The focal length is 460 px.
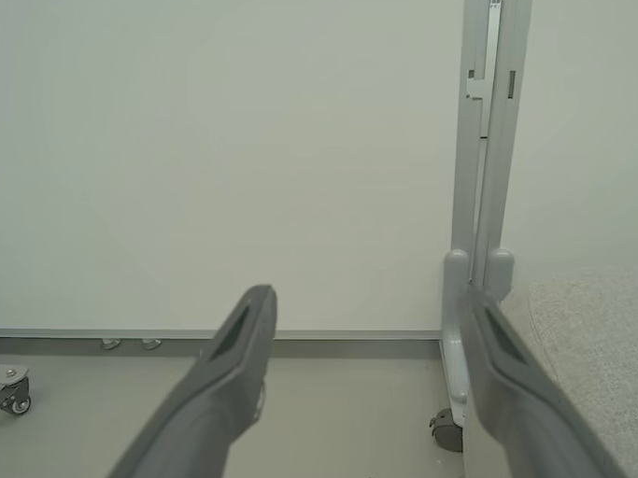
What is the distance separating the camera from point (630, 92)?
0.59 meters

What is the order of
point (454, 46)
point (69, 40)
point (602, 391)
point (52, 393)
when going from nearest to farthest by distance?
1. point (602, 391)
2. point (454, 46)
3. point (69, 40)
4. point (52, 393)

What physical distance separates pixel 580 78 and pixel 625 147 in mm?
119

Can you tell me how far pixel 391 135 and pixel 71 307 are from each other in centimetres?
65.8

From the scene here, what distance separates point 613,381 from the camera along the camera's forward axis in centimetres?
29.2

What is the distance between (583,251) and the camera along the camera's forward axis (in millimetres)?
685

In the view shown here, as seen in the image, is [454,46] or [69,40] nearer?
[454,46]

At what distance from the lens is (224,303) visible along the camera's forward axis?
814 millimetres

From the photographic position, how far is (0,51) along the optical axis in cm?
67.8

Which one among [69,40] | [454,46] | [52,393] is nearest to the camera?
[454,46]

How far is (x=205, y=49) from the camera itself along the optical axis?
25.30 inches

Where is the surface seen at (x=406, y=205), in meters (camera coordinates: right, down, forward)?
(0.134, -0.050, 0.697)

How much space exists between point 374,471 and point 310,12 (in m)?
0.63

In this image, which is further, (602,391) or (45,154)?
(45,154)

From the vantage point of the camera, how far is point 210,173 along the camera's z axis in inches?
28.25

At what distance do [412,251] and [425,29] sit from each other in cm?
32.1

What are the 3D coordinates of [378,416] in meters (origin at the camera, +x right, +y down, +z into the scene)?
(0.095, 0.285, 0.713)

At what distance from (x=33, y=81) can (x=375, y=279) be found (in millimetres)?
592

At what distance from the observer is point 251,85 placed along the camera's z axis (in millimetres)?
655

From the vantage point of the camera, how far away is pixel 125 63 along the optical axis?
66.4 centimetres

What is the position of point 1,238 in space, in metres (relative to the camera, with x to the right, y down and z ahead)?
(-0.550, 0.000, 0.817)

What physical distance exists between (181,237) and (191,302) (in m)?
0.13

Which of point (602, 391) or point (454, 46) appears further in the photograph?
point (454, 46)
